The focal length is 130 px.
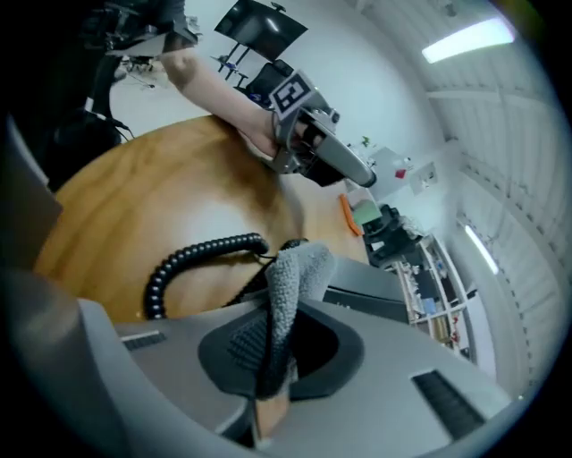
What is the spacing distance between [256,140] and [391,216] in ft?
8.924

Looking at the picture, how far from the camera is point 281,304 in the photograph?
80 millimetres

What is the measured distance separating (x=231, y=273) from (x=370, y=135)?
2.675 m

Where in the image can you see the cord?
(193, 258)

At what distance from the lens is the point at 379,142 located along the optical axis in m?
1.761

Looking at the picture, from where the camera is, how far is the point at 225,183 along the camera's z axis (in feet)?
0.503

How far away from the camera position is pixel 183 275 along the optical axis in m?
0.087

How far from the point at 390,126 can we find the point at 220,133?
8.893 ft

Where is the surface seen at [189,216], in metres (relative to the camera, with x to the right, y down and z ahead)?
(-0.088, -0.011, 0.110)

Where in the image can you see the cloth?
(290, 276)

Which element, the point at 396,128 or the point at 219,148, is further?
the point at 396,128

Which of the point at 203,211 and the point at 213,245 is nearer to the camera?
the point at 213,245

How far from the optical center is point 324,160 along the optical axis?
15.9cm

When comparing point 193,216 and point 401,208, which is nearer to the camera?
point 193,216

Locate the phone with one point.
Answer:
(371, 291)

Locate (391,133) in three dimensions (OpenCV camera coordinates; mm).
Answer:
(1761, -1555, 1607)

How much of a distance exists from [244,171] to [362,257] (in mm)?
443

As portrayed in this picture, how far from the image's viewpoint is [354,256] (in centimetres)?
36.5

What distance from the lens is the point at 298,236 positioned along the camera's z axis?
212mm

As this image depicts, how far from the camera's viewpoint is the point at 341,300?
0.125 meters
